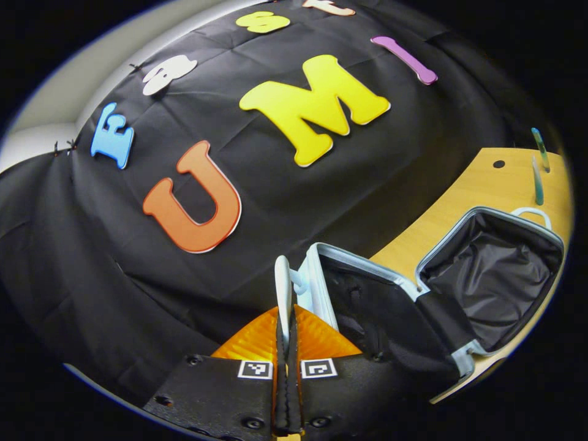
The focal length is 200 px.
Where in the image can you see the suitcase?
(486, 275)

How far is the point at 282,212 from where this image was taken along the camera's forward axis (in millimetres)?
489

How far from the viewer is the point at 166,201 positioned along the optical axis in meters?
0.482

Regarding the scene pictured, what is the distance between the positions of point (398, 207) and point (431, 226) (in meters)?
0.120

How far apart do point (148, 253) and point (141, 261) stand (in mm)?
49

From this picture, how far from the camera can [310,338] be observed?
0.091 meters

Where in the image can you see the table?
(486, 177)

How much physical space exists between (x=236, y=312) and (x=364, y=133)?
0.718 metres

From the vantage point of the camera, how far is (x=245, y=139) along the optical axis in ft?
1.472

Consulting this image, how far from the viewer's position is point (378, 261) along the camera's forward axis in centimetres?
49.6

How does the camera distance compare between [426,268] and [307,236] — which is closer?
[426,268]

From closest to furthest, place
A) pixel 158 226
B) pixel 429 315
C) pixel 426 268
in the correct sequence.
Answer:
pixel 429 315
pixel 426 268
pixel 158 226

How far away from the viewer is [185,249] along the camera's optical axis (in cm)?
50.9

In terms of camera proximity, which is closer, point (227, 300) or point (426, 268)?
point (426, 268)

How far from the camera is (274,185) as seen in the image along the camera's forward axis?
0.474 metres

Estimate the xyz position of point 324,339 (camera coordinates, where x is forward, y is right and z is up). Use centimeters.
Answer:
(9.0, 1.8, -7.6)

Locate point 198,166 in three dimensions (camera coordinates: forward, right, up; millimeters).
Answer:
(465, -258, 169)

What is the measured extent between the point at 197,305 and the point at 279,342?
59.7cm

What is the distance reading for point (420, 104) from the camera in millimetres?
406
